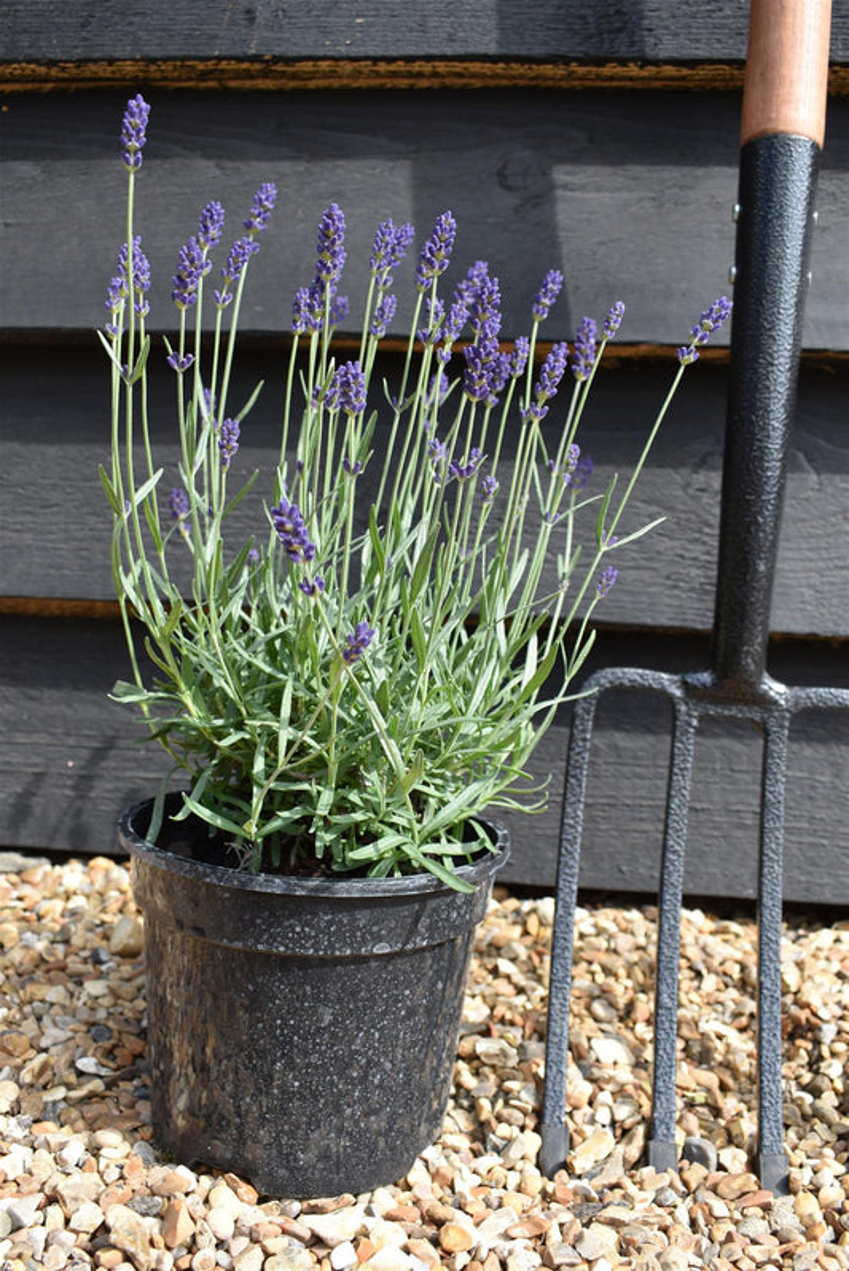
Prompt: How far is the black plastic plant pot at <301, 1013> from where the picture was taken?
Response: Somewhere near 0.656 m.

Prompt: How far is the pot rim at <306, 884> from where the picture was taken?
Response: Somewhere near 0.638 m.

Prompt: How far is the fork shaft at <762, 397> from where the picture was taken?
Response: Somewhere near 0.765 m.

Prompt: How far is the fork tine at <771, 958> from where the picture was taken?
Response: Somewhere near 0.755 m.

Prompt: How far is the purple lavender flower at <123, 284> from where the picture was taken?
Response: Somewhere near 0.640 m.

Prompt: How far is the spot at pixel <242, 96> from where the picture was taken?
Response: Somewhere near 0.892 m.

